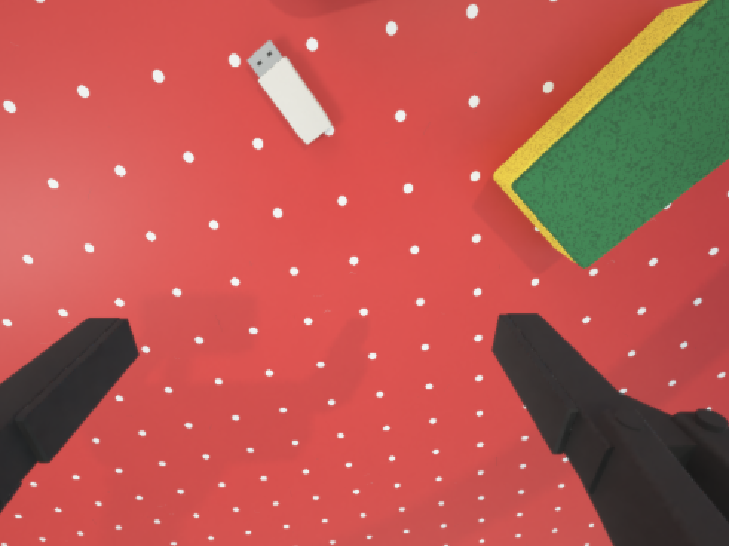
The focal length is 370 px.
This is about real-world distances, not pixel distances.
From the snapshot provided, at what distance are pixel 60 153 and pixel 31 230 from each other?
5.2cm

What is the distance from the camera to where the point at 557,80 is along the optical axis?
19.2cm

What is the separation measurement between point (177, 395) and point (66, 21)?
8.88 inches

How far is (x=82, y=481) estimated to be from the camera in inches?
11.68

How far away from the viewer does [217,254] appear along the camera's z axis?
0.717 ft

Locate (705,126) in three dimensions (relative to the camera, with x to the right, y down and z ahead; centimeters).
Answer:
(15.6, -6.7, 17.7)

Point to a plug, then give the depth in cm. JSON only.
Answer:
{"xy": [288, 92], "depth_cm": 17.8}

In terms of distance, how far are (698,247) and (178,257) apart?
1.060ft

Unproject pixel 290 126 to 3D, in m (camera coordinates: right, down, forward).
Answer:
(-0.039, -0.075, 0.192)

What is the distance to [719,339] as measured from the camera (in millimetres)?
275

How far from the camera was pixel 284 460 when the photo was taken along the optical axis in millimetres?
302

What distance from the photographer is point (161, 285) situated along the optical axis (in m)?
0.22

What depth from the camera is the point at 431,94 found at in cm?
19.0

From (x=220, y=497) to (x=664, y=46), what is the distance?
0.42 m

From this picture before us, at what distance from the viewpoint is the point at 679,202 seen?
226 mm

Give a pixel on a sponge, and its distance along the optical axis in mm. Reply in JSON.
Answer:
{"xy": [642, 131], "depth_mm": 175}
